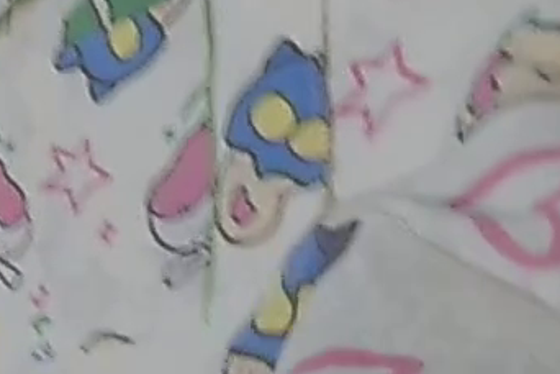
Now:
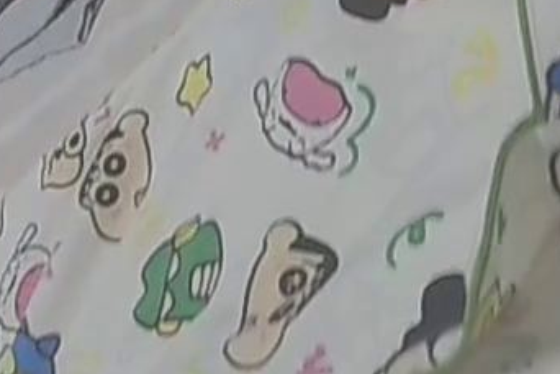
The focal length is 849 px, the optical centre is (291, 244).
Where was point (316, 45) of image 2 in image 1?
out of view
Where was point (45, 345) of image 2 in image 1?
out of view
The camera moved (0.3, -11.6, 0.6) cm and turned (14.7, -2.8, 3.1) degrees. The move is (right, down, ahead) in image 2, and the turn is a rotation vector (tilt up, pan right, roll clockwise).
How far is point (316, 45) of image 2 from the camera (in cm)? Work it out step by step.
Same point in image 1: out of view, so can't triangulate
Estimated depth ≈ 29.3 cm
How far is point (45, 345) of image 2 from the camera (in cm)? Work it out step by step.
Same point in image 1: out of view, so can't triangulate
Estimated depth ≈ 36.9 cm
